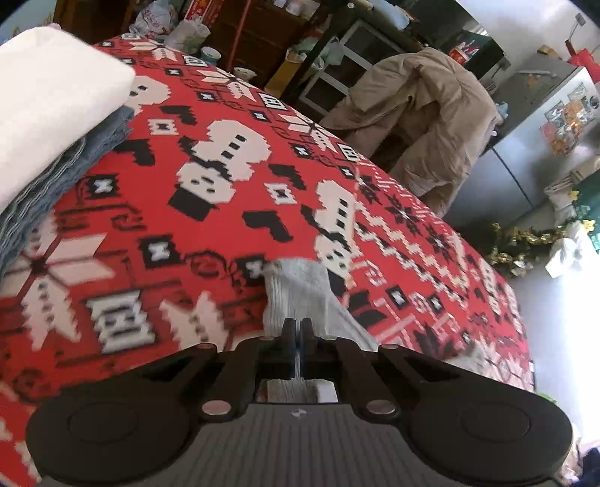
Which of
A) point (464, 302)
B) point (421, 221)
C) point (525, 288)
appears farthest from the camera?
point (525, 288)

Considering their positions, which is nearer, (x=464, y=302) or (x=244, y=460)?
(x=244, y=460)

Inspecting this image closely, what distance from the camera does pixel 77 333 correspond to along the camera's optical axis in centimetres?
11.2

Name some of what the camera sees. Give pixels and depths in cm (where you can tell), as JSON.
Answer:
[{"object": "fridge", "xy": [543, 112]}, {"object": "beige coat", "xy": [423, 112], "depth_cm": 77.5}]

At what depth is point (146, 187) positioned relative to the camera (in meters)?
0.177

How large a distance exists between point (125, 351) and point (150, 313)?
0.028 m

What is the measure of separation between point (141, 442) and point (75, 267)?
13.5 cm

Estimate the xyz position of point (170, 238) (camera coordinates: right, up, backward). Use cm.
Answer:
(-8.7, 1.5, -17.2)

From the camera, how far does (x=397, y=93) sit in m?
0.760

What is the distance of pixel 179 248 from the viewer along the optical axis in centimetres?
17.2

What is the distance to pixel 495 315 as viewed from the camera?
0.401 m

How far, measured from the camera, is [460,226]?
144.8 centimetres

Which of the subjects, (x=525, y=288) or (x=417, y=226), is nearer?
(x=417, y=226)

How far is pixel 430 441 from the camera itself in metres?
0.045

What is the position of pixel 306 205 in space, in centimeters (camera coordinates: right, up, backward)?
(0.7, 5.3, -26.2)

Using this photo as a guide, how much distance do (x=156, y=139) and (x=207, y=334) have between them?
0.559 feet

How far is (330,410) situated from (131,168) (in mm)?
209

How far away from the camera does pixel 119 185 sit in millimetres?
165
